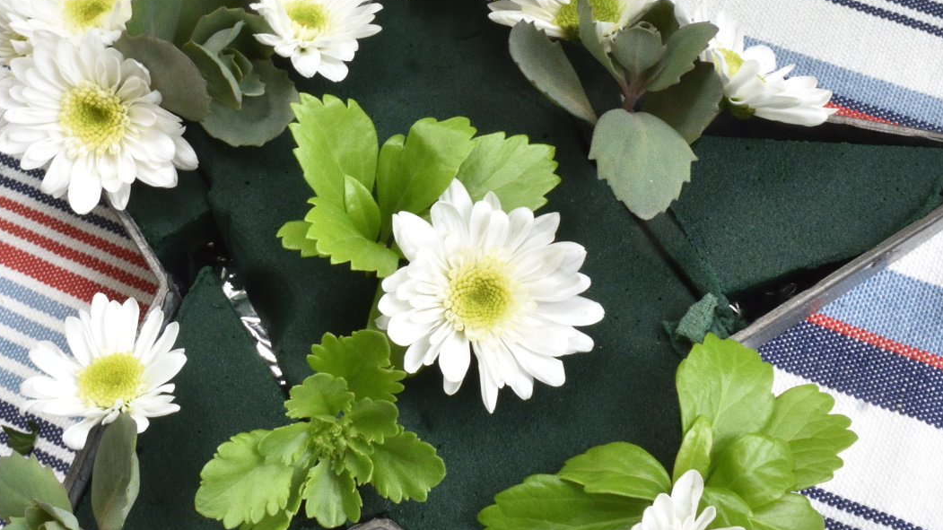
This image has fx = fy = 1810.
the white daisy flower at pixel <487, 294> measured width	5.0 cm
lens-to-white daisy flower at pixel <487, 294> distance	40.2 cm
